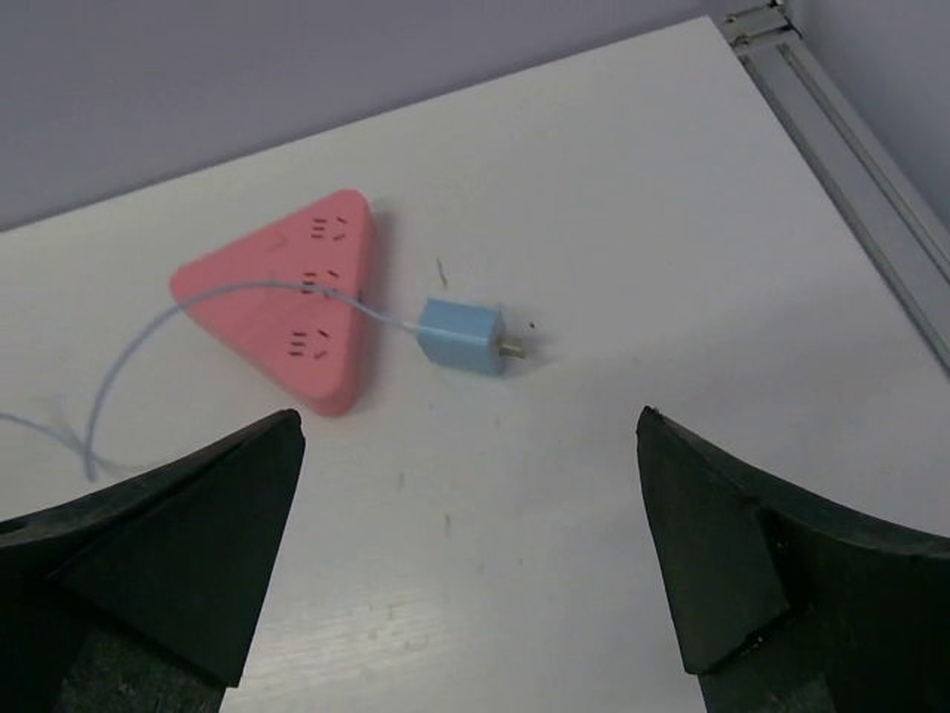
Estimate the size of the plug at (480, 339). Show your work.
Actual span ~ 6.2 cm
Edge pixels: (417, 327), (524, 348)
Apparent span = sqrt((524 - 417)**2 + (348 - 327)**2) = 109 px
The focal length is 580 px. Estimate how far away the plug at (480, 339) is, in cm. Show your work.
Distance = focal length * actual span / apparent span = 580 * 6.2 / 109 = 33.0 cm
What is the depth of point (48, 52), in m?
0.372
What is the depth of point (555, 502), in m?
0.303
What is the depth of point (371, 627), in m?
0.292
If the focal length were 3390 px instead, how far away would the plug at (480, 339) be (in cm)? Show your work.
Distance = focal length * actual span / apparent span = 3390 * 6.2 / 109 = 192.8 cm
